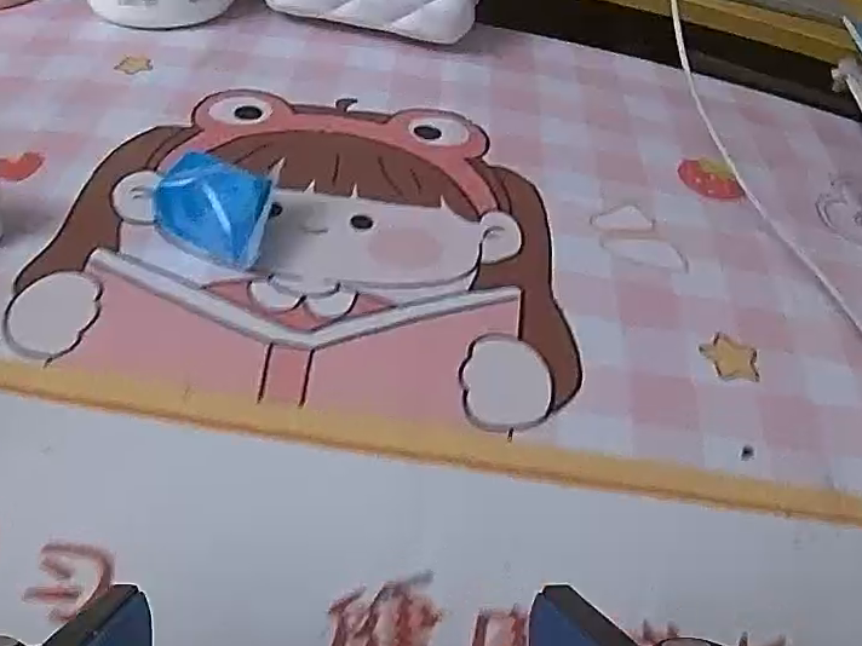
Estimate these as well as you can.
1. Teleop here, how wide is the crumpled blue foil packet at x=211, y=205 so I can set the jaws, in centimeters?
4.7
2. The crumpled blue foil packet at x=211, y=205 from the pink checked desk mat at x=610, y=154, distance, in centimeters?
21.3
